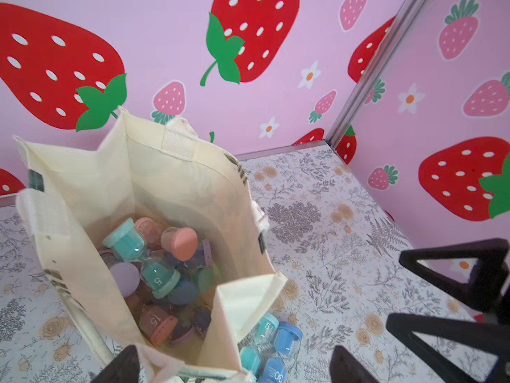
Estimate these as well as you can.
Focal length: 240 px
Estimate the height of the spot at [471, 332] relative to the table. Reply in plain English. It's 30.3 centimeters up.
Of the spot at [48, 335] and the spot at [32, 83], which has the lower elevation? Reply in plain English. It's the spot at [48, 335].
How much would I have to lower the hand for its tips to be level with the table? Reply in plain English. The drop is 32.7 centimeters.
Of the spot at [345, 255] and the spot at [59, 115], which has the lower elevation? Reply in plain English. The spot at [345, 255] is lower.
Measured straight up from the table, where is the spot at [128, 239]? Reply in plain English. Its height is 15.1 centimeters.
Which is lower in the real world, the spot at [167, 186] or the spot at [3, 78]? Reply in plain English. It's the spot at [167, 186].
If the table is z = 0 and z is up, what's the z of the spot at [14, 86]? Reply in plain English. Its height is 18.6 centimeters.
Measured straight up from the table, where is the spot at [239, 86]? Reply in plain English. Its height is 16.6 centimeters.
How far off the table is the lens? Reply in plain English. The camera is at 43.3 centimeters.
